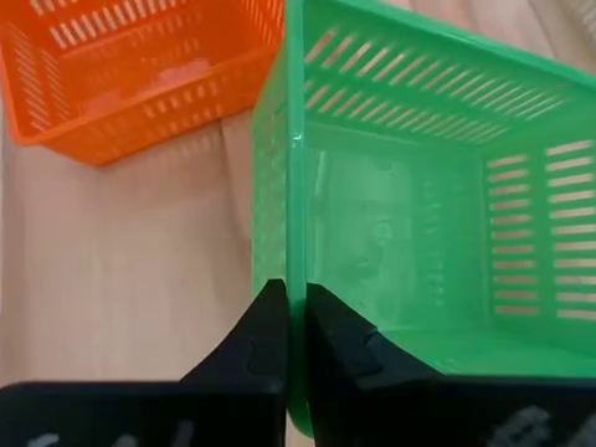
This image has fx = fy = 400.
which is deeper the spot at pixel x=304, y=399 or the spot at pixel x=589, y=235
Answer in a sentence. Comparing how far the spot at pixel x=304, y=399 and the spot at pixel x=589, y=235 are from the camera, the farther is the spot at pixel x=589, y=235.
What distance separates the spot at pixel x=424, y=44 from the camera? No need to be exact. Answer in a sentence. The estimated depth of the spot at pixel x=424, y=44 from the camera is 15 cm.
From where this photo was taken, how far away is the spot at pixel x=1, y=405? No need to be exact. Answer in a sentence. The distance between the lens and the spot at pixel x=1, y=405 is 3 cm.
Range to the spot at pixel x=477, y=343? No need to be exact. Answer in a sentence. From the lens, the spot at pixel x=477, y=343 is about 19 cm away.
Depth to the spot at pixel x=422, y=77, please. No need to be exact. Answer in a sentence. Seen from the camera, the spot at pixel x=422, y=77 lies at a depth of 16 cm.
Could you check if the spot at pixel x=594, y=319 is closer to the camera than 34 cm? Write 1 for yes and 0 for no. 1
